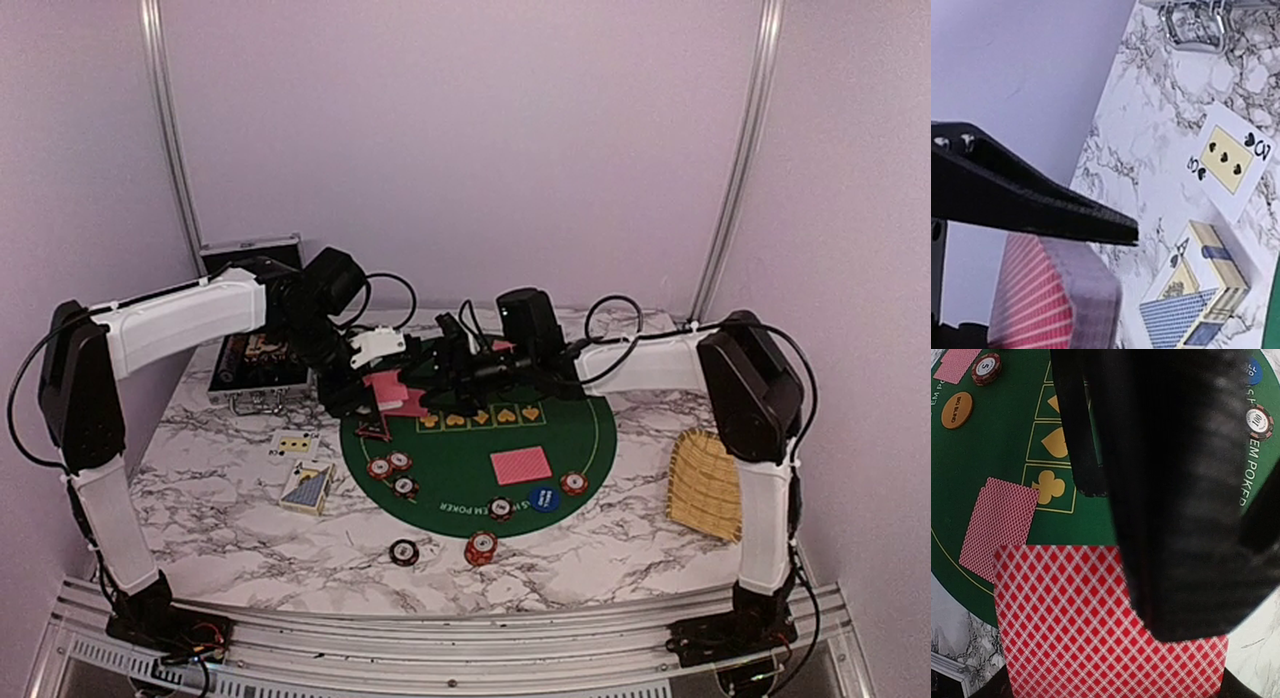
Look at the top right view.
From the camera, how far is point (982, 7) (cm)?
53.4cm.
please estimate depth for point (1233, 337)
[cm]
Looks like 26.5cm.
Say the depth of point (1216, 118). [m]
Depth: 0.338m.
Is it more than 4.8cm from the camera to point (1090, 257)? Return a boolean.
true
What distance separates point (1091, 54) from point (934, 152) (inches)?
Around 20.3in, point to point.
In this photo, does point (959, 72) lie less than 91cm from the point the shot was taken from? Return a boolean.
true
